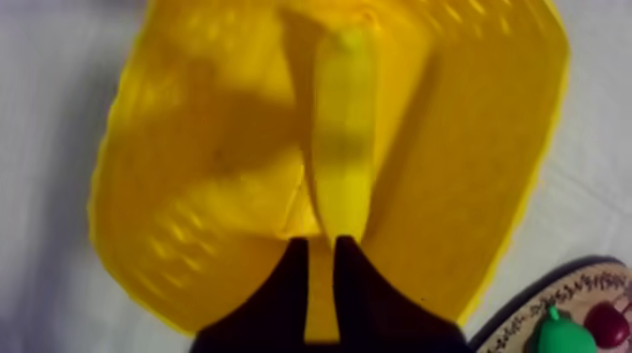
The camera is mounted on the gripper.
Less than 5.8 inches between the lens and the point at 324,86? Return a boolean.
Answer:
False
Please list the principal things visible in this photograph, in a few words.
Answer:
Yellow basket, elongated yellow object, dark gripper, patterned round board, green object, red object, pale surface.
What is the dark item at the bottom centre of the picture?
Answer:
It is a gripper with two dark, tapered fingers.
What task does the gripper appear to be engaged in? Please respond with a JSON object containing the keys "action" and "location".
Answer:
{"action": "picking up or placing an elongated yellow object", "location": "inside a yellow basket"}
